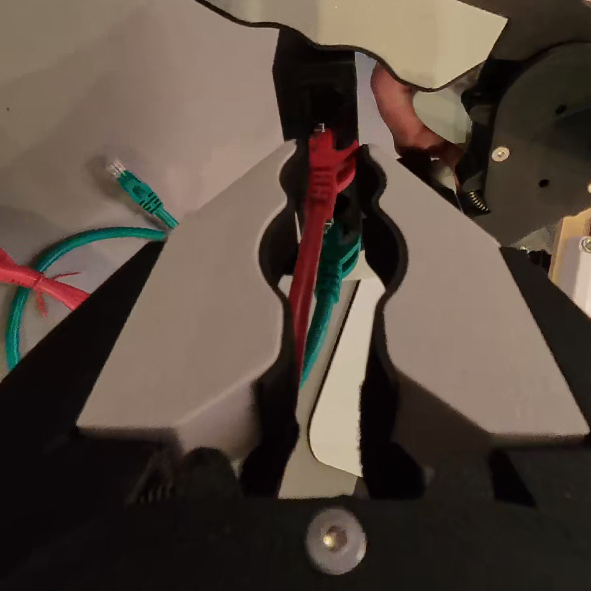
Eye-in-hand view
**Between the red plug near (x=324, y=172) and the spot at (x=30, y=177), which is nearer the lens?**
the red plug near (x=324, y=172)

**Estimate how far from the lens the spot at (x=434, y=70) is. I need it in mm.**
136 millimetres

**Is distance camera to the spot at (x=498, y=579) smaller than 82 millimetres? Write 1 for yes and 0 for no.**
1

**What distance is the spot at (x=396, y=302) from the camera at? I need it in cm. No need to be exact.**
8 centimetres

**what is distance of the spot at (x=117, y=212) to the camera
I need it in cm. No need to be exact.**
31 centimetres

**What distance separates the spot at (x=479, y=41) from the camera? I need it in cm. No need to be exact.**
13 centimetres

